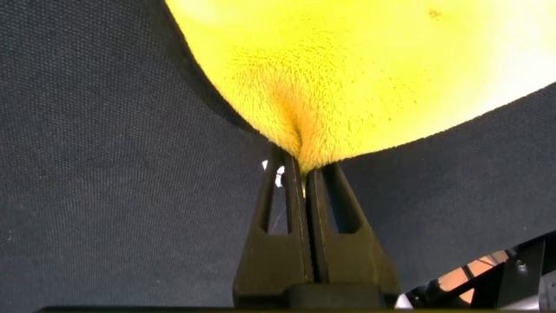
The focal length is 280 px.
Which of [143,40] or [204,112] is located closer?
[143,40]

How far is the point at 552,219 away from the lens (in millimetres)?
271

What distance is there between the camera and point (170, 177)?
191 mm

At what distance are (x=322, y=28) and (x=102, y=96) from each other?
12.5 cm

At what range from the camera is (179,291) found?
0.257 m

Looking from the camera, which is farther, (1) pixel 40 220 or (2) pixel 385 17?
(1) pixel 40 220

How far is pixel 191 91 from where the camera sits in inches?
6.38

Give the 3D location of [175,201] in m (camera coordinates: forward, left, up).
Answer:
(0.202, 0.070, -0.033)

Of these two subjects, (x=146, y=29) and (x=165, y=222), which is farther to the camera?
(x=165, y=222)

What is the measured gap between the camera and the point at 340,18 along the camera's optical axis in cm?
13.2

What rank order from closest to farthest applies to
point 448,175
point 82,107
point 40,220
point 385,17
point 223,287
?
point 385,17
point 82,107
point 40,220
point 448,175
point 223,287

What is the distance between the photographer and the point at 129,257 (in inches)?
8.89

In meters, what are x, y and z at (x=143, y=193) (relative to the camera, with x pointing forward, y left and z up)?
(0.195, 0.090, -0.026)

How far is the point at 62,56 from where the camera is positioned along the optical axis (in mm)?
144

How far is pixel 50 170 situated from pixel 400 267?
1.006 feet

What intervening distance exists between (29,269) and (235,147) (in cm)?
19.5

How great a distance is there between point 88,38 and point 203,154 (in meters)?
0.088

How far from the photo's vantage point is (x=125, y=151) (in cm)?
17.7

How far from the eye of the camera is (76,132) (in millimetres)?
166

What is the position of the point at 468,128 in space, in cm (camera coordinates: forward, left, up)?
(20.0, -14.1, 2.0)

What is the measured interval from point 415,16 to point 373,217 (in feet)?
0.521

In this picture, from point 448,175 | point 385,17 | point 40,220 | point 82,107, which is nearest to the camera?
point 385,17

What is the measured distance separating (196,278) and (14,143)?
0.554 feet
